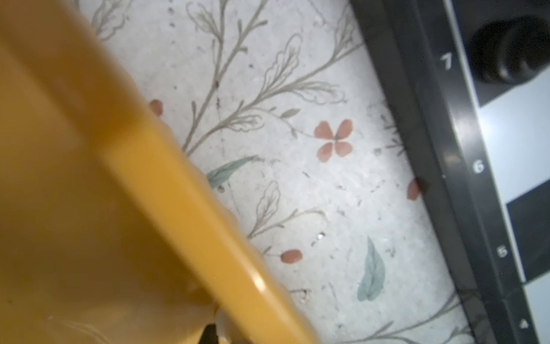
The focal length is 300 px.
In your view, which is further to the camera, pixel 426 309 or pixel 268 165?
pixel 426 309

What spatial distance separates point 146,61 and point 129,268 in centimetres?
6.3

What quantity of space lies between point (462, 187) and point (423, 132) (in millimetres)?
21

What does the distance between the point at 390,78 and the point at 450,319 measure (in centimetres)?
10.2

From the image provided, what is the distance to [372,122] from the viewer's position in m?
0.103

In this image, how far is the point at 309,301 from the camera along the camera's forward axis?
118 mm

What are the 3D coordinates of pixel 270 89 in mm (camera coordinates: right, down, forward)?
(-2, -24, 93)

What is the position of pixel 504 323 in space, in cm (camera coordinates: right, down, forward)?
(8.2, 5.1, 12.0)

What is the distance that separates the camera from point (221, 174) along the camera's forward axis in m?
0.097

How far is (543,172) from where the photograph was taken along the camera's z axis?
0.339 ft

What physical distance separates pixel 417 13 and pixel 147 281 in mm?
109

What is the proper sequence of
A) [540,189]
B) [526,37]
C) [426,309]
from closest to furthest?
[526,37], [540,189], [426,309]

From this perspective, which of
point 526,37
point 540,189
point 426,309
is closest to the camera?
point 526,37

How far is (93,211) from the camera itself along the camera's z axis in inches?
3.43

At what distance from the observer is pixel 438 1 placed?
0.080 meters

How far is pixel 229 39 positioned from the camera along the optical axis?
8.6 cm

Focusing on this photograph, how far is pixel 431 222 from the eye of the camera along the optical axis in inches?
4.71

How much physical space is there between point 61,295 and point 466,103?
0.137 metres

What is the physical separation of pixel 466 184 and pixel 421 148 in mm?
16

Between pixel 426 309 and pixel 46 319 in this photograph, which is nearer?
pixel 46 319

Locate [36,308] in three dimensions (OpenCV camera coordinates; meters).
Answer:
(-0.081, 0.043, 0.091)

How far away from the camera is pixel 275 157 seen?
0.099 meters

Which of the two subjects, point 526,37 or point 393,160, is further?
point 393,160
